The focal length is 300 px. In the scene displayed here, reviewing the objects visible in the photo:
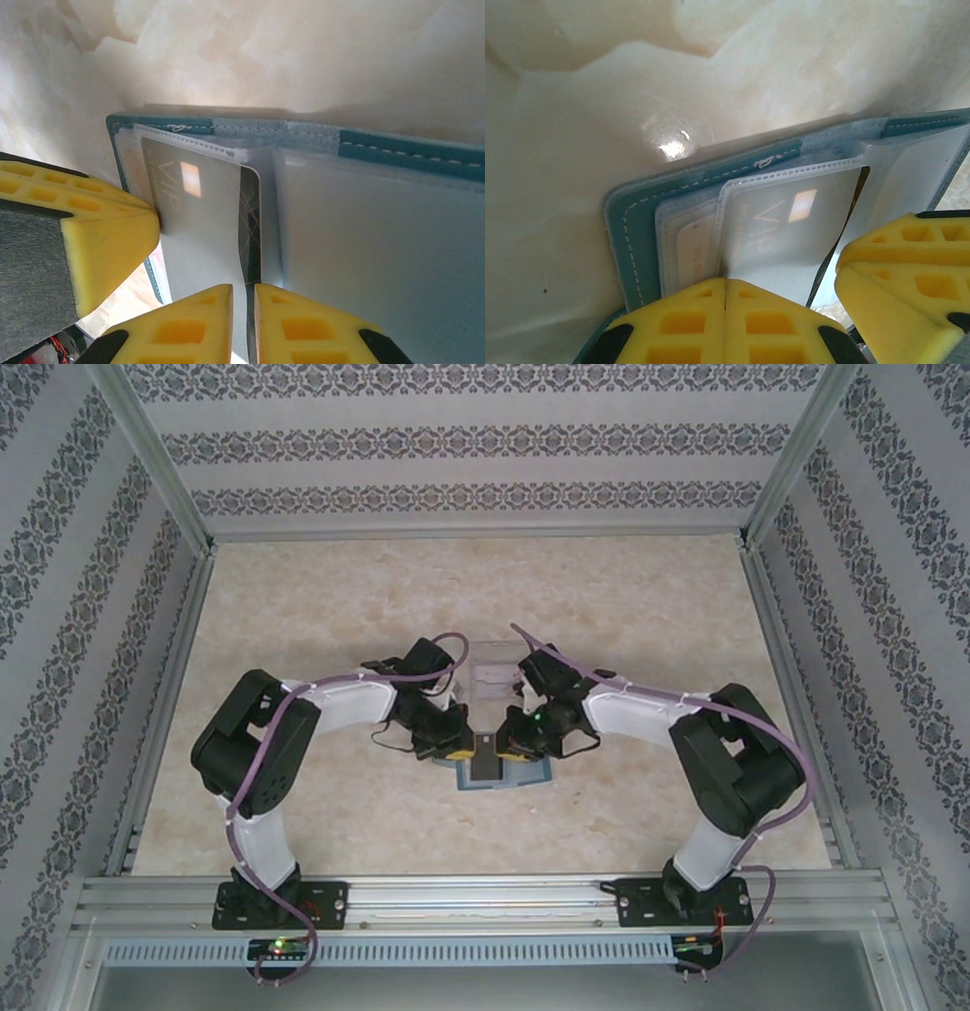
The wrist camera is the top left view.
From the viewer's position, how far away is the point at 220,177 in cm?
8.9

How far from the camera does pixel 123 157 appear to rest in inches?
4.77

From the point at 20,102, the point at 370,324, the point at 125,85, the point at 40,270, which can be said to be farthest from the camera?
the point at 20,102

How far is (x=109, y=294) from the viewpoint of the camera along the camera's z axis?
0.102m

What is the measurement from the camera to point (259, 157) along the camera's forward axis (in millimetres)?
80

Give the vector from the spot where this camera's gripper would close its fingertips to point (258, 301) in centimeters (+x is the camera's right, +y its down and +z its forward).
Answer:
(0.4, -0.5, -1.6)

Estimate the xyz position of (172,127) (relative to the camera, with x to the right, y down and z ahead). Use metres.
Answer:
(-0.024, -0.020, 0.103)

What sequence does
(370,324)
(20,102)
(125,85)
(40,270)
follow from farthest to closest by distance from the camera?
(20,102) > (125,85) > (40,270) > (370,324)

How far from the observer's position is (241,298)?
10.7 centimetres

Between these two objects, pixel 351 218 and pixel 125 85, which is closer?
pixel 351 218

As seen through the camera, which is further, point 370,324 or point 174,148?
point 174,148

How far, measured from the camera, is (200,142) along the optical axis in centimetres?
9.0

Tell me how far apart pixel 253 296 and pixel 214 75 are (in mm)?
72

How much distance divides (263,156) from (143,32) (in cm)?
6.0

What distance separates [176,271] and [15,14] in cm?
13.9

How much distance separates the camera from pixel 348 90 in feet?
0.228

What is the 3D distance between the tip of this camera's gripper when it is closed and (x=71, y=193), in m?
0.068

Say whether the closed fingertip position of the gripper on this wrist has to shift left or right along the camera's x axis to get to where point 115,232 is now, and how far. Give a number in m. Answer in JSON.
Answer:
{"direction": "left", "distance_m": 0.043}

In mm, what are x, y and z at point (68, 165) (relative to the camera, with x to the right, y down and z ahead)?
(-100, -12, 170)

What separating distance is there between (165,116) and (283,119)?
4.6cm

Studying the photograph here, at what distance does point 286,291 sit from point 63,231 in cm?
6.6

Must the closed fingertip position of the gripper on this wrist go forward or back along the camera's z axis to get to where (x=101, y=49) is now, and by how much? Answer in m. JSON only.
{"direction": "forward", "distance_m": 0.020}

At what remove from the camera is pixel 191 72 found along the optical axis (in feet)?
0.306

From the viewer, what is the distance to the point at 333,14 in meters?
0.065

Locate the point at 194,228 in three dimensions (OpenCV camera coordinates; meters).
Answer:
(-0.017, 0.016, 0.108)

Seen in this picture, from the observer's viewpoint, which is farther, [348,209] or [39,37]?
[39,37]

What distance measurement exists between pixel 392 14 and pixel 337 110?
2.2 cm
